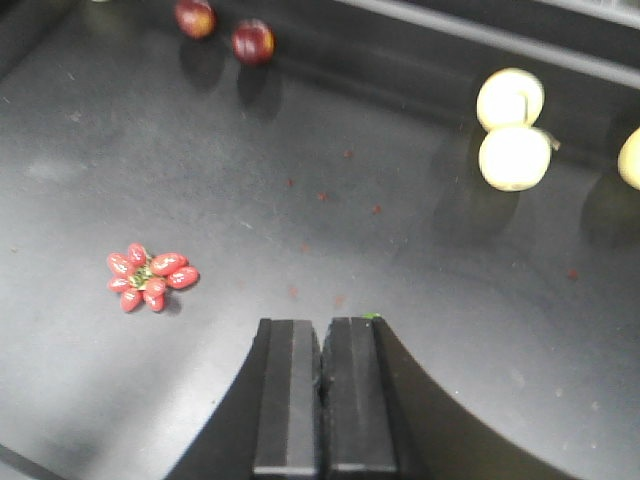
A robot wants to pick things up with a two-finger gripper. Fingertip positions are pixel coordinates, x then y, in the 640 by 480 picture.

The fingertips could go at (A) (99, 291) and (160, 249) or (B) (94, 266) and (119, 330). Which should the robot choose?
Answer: A

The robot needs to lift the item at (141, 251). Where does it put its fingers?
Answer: [[142, 242], [174, 300]]

